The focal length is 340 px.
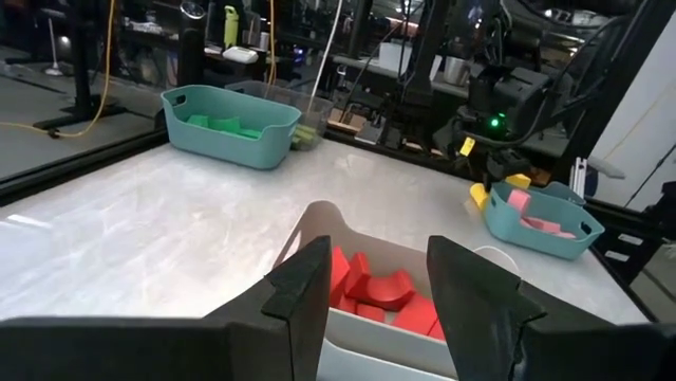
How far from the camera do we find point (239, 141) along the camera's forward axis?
53.5cm

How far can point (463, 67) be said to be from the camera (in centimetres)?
113.6

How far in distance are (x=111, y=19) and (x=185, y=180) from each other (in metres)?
2.531

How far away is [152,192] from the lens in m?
0.433

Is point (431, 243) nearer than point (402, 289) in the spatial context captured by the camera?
Yes

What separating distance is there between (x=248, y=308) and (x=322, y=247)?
0.035 m

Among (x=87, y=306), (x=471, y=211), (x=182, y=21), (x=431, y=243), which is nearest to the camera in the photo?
(x=431, y=243)

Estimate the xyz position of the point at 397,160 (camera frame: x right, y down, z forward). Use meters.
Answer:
(0.128, -0.076, 0.778)

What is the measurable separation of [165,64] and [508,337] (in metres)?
3.840

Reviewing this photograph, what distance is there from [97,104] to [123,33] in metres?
1.110

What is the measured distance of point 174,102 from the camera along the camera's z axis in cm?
57.5

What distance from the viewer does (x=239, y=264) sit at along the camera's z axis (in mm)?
350

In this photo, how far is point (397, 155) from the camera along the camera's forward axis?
78.6 centimetres

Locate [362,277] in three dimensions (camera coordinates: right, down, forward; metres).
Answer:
(0.019, 0.075, 0.305)

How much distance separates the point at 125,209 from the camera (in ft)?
1.275

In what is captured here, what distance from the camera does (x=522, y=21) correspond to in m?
0.447

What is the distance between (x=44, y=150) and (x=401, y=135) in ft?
9.034

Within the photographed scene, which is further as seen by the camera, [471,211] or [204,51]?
[204,51]

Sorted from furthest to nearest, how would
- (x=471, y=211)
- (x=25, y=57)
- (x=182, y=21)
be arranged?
(x=25, y=57) → (x=182, y=21) → (x=471, y=211)

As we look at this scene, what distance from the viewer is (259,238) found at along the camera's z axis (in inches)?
15.64

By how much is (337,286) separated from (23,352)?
22.7 centimetres

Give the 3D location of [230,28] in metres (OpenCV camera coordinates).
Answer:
(-0.820, -1.231, 2.525)

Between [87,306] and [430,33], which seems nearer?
[87,306]
